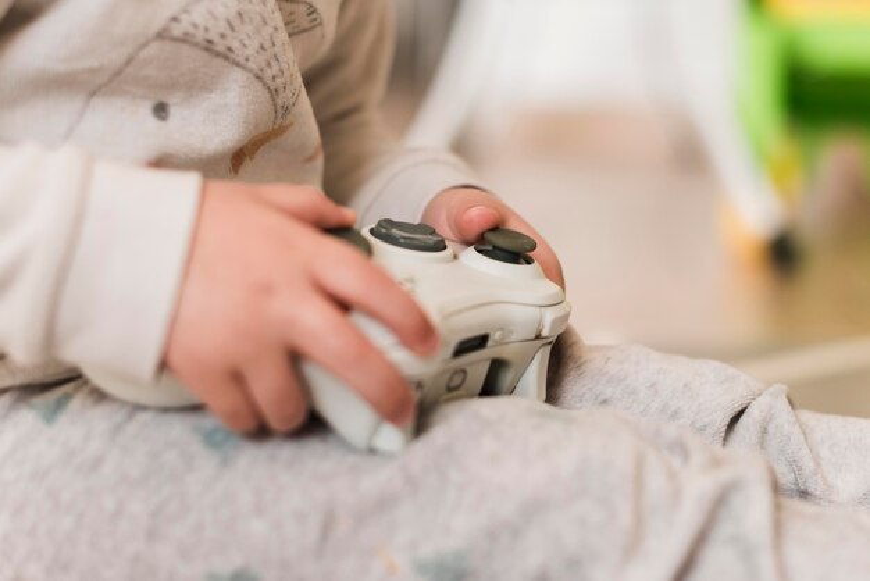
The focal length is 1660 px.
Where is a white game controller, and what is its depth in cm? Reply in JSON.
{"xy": [463, 312], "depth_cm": 49.1}
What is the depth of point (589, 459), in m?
0.463
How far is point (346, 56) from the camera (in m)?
0.716
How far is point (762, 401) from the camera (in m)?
0.554
